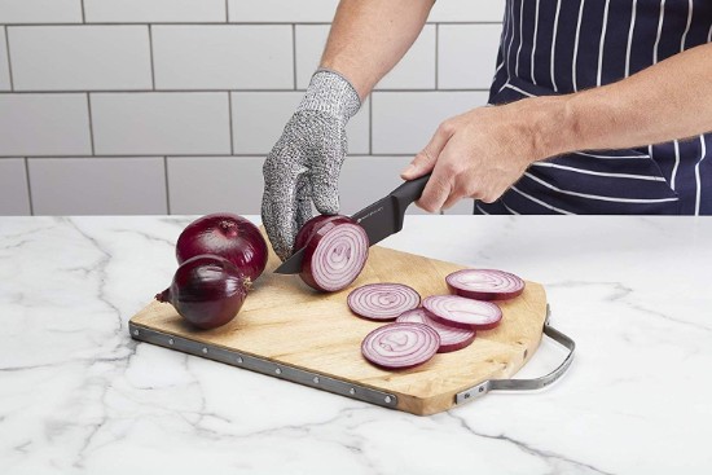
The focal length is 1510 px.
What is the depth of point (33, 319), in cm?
147.1
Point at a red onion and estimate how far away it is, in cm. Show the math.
Location: (206, 291)
Edge pixels: (155, 297), (247, 286)
Span in the image = √((247 − 155)² + (297 − 286)²) = 93 px
True span ≈ 8.5 cm
Distance = focal length × true span ÷ span in the image = 1510 × 8.5 ÷ 93 = 138.0 cm
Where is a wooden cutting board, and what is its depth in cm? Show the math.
Location: (335, 335)
Edge pixels: (130, 328), (537, 343)
Span in the image = √((537 − 130)² + (343 − 328)²) = 407 px
True span ≈ 37.7 cm
Distance = focal length × true span ÷ span in the image = 1510 × 37.7 ÷ 407 = 139.9 cm
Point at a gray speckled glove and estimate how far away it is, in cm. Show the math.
Location: (307, 159)
Edge pixels: (275, 251), (338, 74)
Span in the image = √((338 − 275)² + (251 − 74)²) = 188 px
True span ≈ 20.5 cm
Distance = focal length × true span ÷ span in the image = 1510 × 20.5 ÷ 188 = 164.7 cm
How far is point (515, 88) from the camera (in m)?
1.916
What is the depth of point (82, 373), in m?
1.357
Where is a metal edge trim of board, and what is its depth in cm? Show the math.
Location: (263, 366)
Edge pixels: (128, 330), (395, 403)
Span in the image = √((395 − 128)² + (403 − 330)²) = 277 px
True span ≈ 24.9 cm
Distance = focal length × true span ÷ span in the image = 1510 × 24.9 ÷ 277 = 135.7 cm
